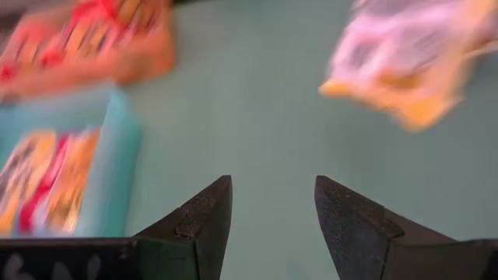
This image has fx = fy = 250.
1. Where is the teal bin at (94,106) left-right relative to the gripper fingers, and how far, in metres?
left by 0.204 metres
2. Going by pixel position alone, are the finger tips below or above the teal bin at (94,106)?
below
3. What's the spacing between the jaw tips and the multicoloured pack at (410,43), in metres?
0.114 metres
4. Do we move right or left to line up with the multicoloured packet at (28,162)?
left
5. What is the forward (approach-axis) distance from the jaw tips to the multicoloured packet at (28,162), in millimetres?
156 millimetres
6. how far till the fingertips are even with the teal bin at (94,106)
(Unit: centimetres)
20.8 centimetres
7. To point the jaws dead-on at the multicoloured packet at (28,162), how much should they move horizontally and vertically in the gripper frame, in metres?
left by 0.259 metres, down by 0.061 metres
